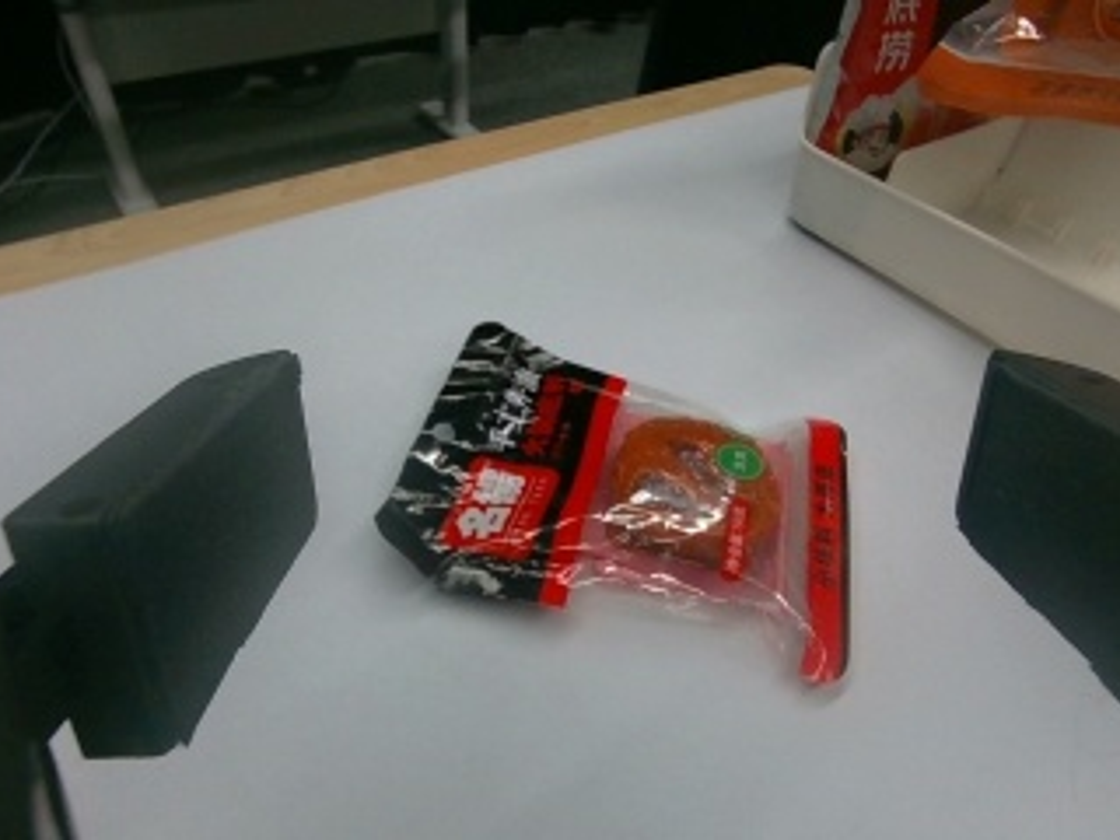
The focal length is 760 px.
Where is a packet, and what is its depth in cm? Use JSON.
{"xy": [579, 481], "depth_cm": 26.5}
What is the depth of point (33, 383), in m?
0.294
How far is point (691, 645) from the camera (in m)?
0.240
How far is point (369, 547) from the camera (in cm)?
25.5
